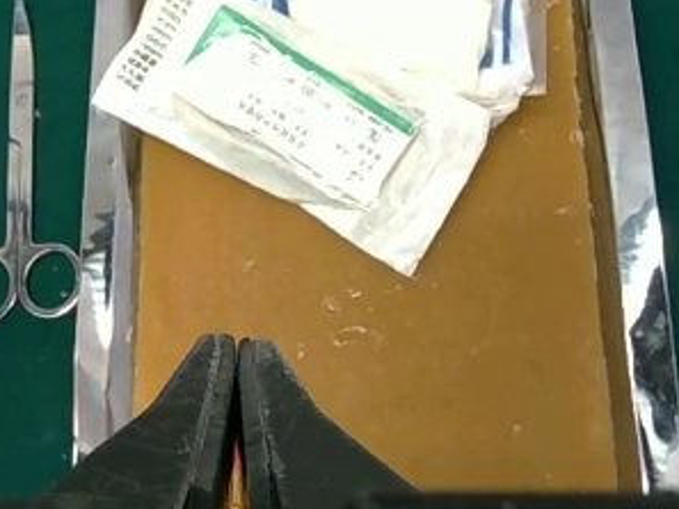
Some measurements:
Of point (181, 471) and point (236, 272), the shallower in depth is point (181, 471).
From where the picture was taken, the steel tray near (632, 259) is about 28.7 centimeters away.
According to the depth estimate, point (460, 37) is 29.9 centimeters from the camera.
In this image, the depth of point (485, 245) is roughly 29.9 centimeters.
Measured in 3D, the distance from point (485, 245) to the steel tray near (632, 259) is 4.4 centimeters.
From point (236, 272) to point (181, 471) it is 22.2 centimeters.
